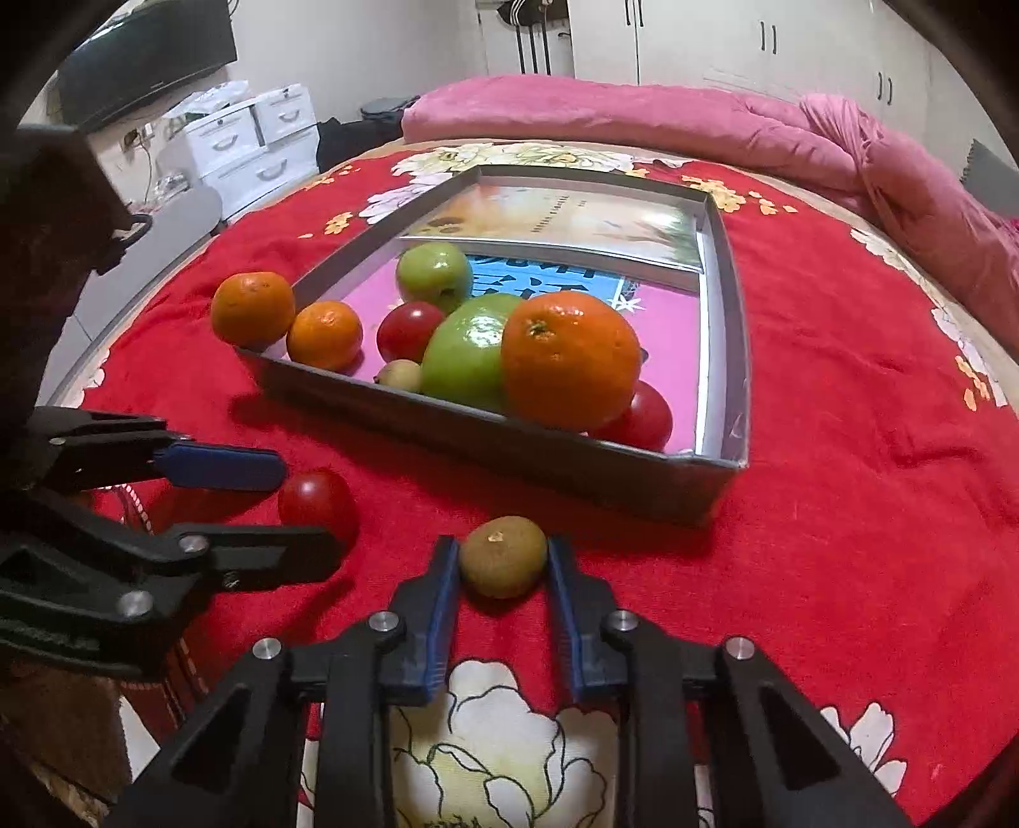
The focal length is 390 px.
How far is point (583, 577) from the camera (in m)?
0.10
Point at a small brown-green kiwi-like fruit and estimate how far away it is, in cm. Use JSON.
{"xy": [502, 556], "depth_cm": 10.7}
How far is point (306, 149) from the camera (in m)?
1.05
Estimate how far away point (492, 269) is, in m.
0.22
